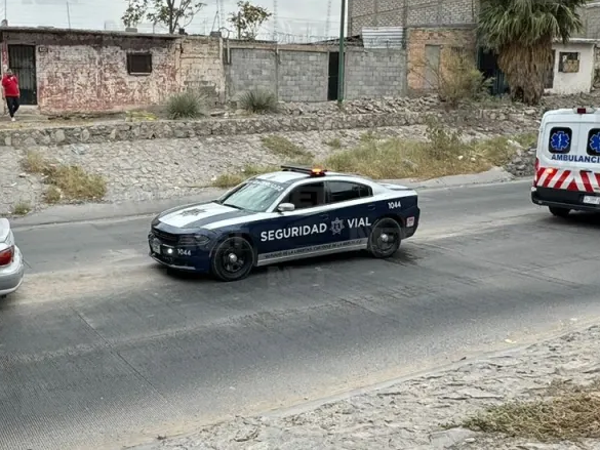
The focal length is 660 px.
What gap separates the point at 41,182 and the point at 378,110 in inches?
570

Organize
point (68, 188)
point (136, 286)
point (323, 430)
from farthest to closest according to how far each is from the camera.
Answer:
point (68, 188)
point (136, 286)
point (323, 430)

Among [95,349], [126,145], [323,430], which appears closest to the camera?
[323,430]

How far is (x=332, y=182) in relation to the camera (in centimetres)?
1017

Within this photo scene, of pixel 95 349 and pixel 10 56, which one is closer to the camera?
pixel 95 349

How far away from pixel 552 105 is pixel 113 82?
1963 centimetres

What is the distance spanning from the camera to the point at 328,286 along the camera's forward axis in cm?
916

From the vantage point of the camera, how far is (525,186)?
2016cm

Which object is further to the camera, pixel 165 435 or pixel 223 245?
pixel 223 245

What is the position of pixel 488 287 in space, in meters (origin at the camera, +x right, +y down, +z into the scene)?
(2.42, 0.78, 9.46)

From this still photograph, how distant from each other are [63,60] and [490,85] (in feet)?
64.6

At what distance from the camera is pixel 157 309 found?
315 inches

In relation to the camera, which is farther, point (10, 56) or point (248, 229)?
point (10, 56)

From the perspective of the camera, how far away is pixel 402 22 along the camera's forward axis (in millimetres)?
43040

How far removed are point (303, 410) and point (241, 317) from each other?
2.62 m

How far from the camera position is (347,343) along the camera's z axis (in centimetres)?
715

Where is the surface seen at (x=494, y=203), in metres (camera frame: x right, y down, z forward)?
(4.47, -0.59, 16.67)

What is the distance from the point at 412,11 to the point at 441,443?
134 ft

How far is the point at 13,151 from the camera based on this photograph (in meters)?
16.7

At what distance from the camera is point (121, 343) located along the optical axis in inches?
269

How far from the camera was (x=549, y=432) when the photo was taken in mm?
4613

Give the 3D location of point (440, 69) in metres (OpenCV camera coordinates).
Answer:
(6.24, -7.19, 30.93)

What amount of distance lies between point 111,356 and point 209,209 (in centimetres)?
369
